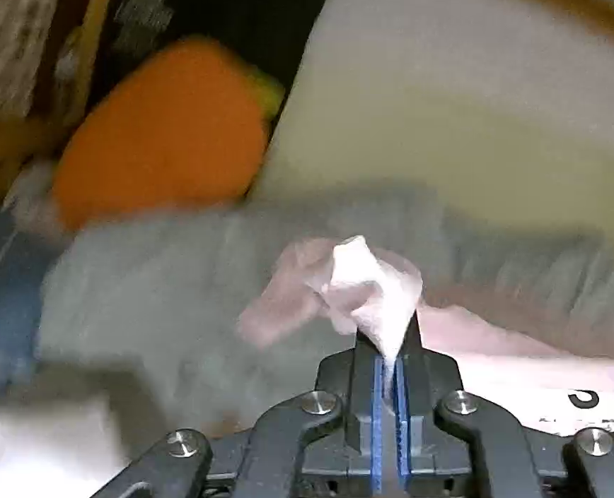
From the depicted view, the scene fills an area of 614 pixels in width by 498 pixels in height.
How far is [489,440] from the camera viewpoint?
0.238 ft

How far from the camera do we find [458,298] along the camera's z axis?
0.815m

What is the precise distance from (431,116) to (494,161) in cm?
18.3

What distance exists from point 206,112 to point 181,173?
131 mm

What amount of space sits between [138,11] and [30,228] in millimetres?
544

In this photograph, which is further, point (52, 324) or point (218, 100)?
point (218, 100)

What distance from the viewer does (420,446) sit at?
0.261 feet

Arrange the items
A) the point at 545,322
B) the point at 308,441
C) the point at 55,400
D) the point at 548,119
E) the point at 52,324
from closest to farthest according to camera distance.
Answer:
the point at 308,441 → the point at 55,400 → the point at 52,324 → the point at 545,322 → the point at 548,119

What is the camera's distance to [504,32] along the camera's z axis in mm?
829

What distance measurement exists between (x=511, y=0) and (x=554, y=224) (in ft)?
1.863

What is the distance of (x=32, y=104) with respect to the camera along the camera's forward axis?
81.6cm

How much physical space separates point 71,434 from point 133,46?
83.1cm

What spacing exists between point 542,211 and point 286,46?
0.731m

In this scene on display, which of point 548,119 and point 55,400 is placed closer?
point 55,400

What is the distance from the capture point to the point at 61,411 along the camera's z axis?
1.493 ft

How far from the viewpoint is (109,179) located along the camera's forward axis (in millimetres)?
774

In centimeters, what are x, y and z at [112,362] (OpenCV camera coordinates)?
(-28.3, 16.6, 56.7)

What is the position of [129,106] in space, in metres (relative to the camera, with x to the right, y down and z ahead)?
(-0.368, -0.275, 0.796)

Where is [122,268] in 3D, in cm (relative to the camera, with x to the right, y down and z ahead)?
(-27.7, 3.4, 61.1)

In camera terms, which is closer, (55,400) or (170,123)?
(55,400)

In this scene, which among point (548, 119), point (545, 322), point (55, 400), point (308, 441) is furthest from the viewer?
point (548, 119)

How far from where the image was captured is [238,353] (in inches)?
24.98

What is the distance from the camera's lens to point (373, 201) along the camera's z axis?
91.9 centimetres
